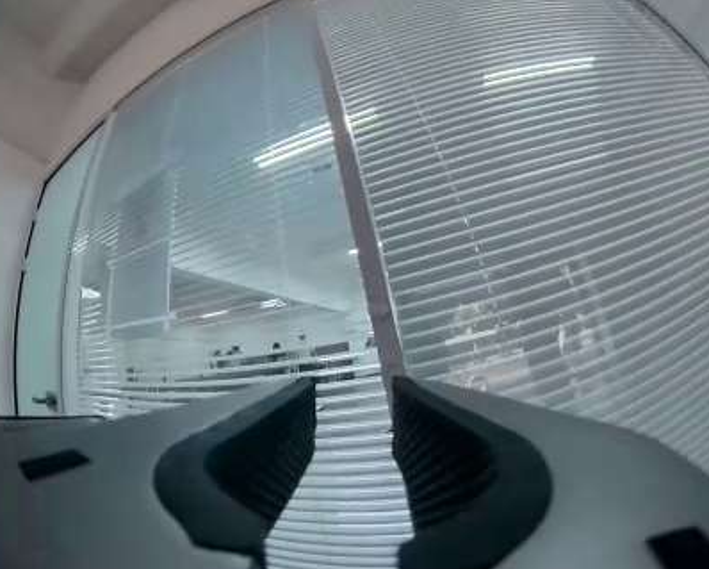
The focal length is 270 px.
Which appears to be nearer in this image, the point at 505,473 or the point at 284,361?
the point at 505,473

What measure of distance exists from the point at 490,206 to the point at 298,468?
0.40 metres

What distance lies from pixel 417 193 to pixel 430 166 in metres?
0.05

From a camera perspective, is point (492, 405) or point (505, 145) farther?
point (505, 145)

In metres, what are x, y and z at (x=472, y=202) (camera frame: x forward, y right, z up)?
(0.376, 0.180, 0.121)

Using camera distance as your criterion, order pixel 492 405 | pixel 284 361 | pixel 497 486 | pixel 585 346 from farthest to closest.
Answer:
pixel 284 361 → pixel 585 346 → pixel 492 405 → pixel 497 486

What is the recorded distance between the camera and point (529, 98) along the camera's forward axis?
36.9cm

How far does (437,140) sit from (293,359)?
436mm

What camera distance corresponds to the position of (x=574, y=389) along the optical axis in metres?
0.29

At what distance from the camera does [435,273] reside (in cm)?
37.5

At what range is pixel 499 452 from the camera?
5.8cm

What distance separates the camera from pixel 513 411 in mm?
73

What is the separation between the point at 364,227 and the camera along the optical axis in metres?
0.41

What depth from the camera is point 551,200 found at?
13.48 inches

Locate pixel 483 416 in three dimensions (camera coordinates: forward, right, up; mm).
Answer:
(73, 38, -40)

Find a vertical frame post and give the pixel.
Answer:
(351,209)

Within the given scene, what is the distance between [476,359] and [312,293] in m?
0.26

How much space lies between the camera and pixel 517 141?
0.37 meters
